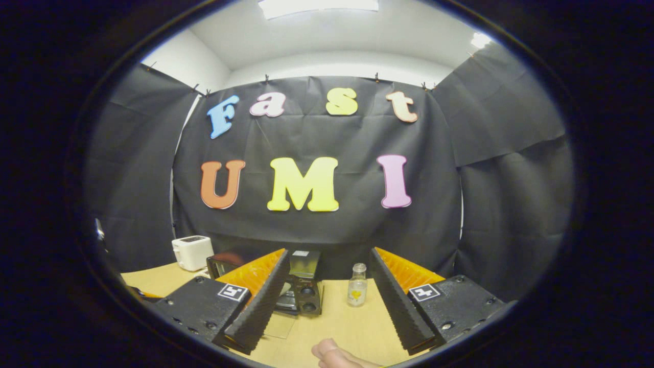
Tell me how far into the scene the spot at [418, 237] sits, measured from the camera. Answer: 29.6in.
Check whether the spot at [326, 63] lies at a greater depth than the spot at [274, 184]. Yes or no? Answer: Yes.
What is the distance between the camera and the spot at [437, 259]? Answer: 28.2in.
